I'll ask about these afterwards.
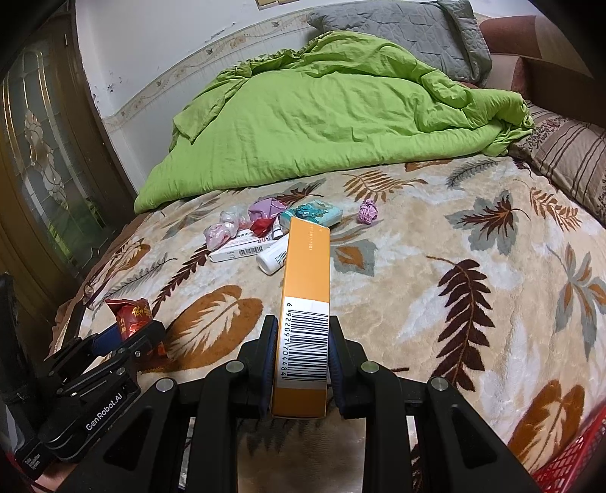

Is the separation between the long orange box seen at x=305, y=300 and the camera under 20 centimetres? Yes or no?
yes
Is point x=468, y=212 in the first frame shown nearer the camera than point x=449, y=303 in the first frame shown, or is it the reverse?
point x=449, y=303 in the first frame shown
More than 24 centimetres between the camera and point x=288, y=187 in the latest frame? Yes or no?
yes
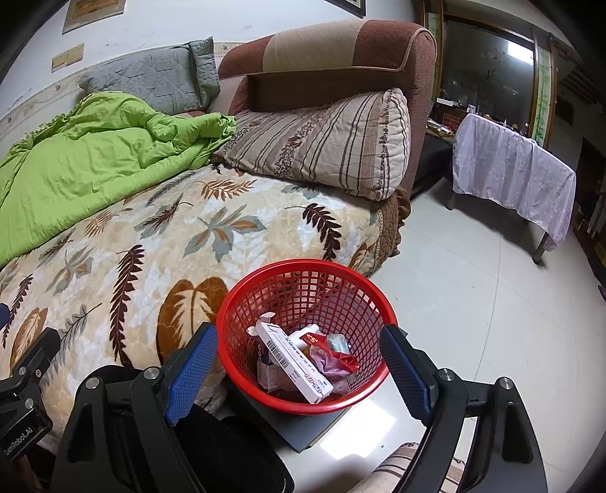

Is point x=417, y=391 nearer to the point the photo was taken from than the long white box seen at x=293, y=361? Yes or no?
yes
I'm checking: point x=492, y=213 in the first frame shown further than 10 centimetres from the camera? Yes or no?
yes
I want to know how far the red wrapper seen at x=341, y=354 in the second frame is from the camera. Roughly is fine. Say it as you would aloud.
twenty-seven centimetres
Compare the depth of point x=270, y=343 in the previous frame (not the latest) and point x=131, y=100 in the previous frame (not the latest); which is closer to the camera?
point x=270, y=343 in the previous frame (not the latest)
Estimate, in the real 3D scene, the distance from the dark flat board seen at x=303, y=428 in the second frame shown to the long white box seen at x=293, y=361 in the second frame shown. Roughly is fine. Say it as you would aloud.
seventeen centimetres
